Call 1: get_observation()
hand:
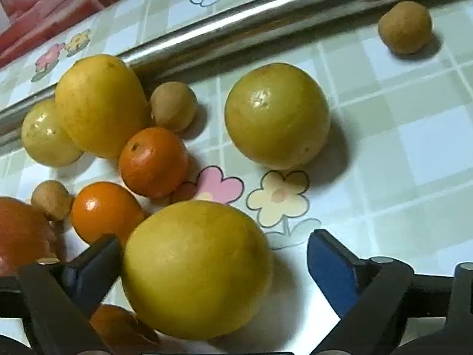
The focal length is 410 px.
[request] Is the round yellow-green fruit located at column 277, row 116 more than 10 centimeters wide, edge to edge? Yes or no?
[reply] No
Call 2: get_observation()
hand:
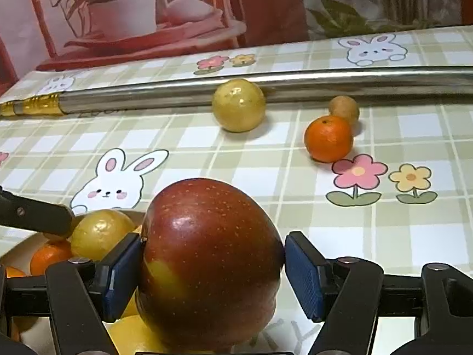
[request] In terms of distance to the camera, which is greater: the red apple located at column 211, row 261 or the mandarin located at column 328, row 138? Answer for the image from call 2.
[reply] The mandarin
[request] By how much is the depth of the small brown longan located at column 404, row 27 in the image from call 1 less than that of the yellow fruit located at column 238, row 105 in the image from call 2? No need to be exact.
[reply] 18 centimeters
